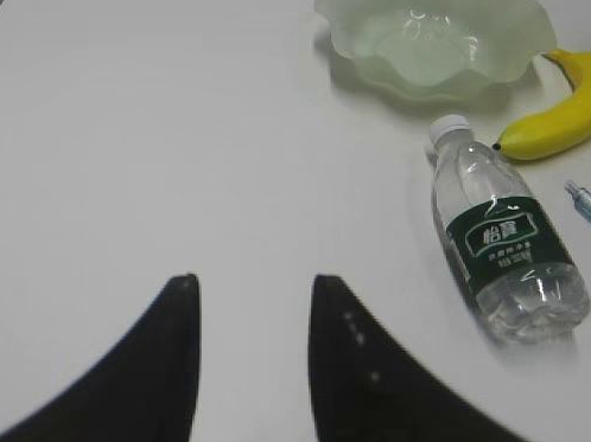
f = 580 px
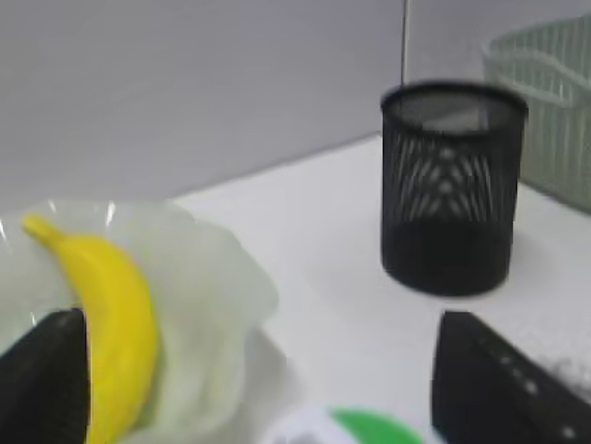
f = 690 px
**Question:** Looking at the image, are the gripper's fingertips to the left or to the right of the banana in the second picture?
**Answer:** right

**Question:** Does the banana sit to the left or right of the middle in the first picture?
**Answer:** right

